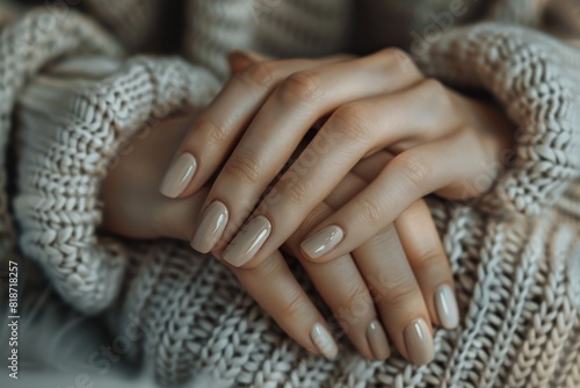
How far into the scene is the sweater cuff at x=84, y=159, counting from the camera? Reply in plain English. Along the camera's viewing axis, the sweater cuff at x=84, y=159 is 349 millimeters out.
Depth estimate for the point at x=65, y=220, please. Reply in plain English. The z-distance from the camera to the point at x=65, y=220 is 348 millimeters.
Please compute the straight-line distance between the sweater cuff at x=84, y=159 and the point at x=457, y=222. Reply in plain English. The estimated distance from the point at x=457, y=222 to the sweater cuff at x=84, y=159 is 142 millimeters.
